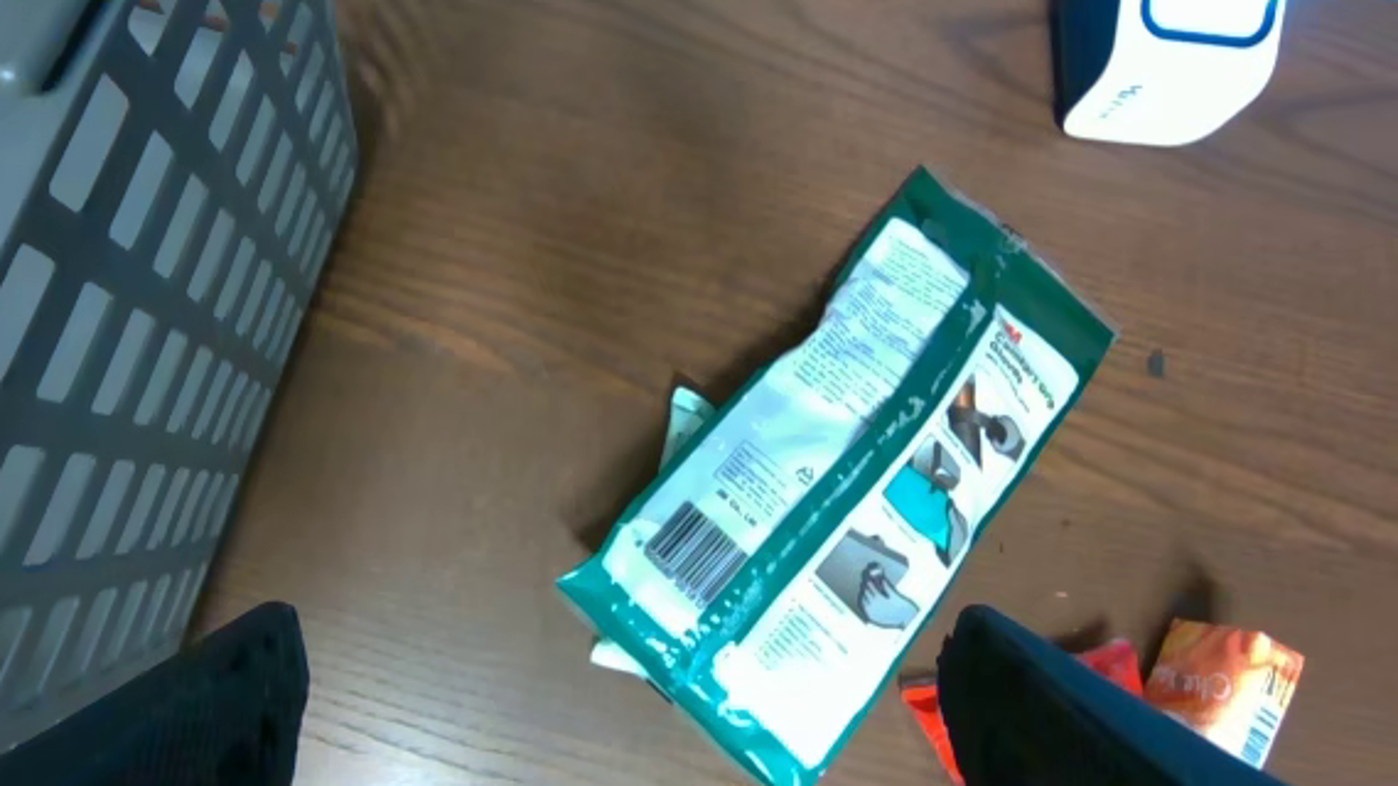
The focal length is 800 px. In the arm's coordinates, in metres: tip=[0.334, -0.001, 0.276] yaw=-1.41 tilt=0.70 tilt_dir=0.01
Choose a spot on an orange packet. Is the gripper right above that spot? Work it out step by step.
Orange packet: at (1227, 671)
Where the gripper would land: (536, 577)
Offset right in the picture ≈ 0.302 m
Offset up in the picture ≈ -0.038 m
Picture right, in the arm's axes = (cos(yaw), sin(yaw)) = (cos(-1.41), sin(-1.41)) = (0.160, -0.987)
Picture up, in the arm's axes = (-sin(yaw), cos(yaw)) = (0.987, 0.160)
Move = offset right · picture right + offset up · picture up = 0.302 · (0.160, -0.987) + (-0.038) · (0.987, 0.160) = (0.011, -0.304) m
Target = tip + move = (0.334, -0.001) + (0.011, -0.304) = (0.345, -0.305) m
Length of the move = √(0.011² + (-0.304)²) = 0.304 m
Lined up (within 0.02 m)? 0.304 ≥ 0.02, so no
